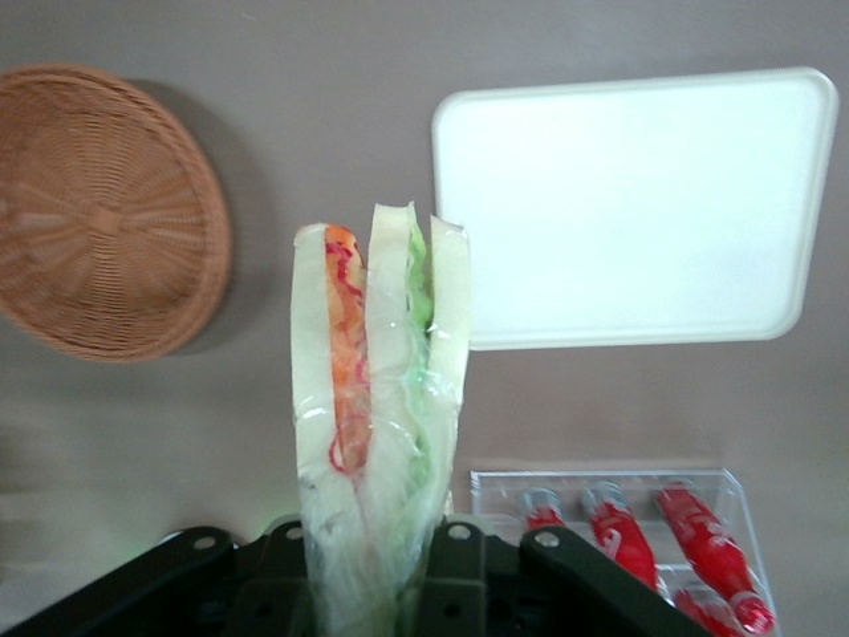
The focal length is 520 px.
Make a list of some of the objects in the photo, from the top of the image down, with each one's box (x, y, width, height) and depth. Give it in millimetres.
1. brown wicker basket: [0, 65, 231, 297], 552 mm
2. white tray: [434, 68, 403, 281], 526 mm
3. clear plastic container: [471, 470, 304, 142], 653 mm
4. red soda bottle: [582, 480, 76, 112], 572 mm
5. red soda bottle: [658, 482, 117, 152], 544 mm
6. red soda bottle: [519, 488, 46, 43], 633 mm

